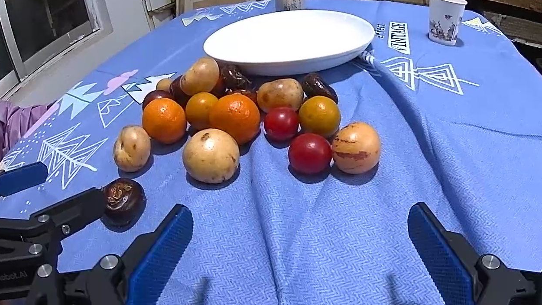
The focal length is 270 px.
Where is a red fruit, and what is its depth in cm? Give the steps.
Pixel: (309, 153)
Opposite edges: (288, 154), (332, 154)
Span in pixels = 332 − 288 = 44 px
Physical span ≈ 3.3 cm
Depth = focal length × physical span / span in pixels = 270 × 3.3 / 44 = 20.2 cm
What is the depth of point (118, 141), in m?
0.21
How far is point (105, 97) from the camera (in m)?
0.36
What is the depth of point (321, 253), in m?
0.15
